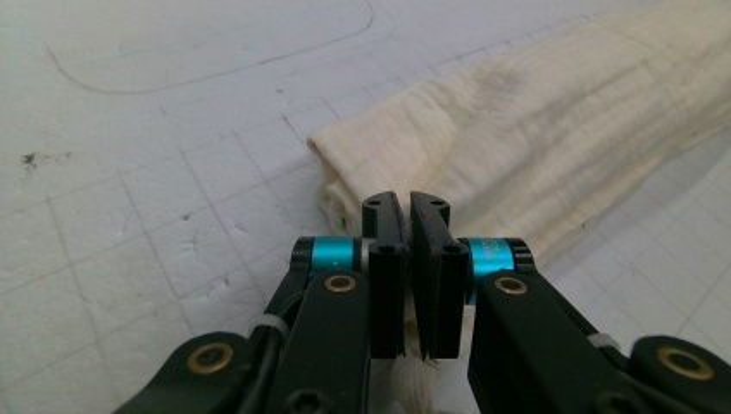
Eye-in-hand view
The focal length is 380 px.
> quick check: pixel column 618, row 266 or pixel column 616, row 370 closer to cam?
pixel column 616, row 370
> Distance from camera to pixel column 580, row 263: does it exceed 7 inches? True or false?
False.
> what depth is pixel column 199, row 250 at
[inches] Leave out the unit.
4.3
> Find the depth of pixel column 131, row 123. [inches] Leave out the unit.
5.1
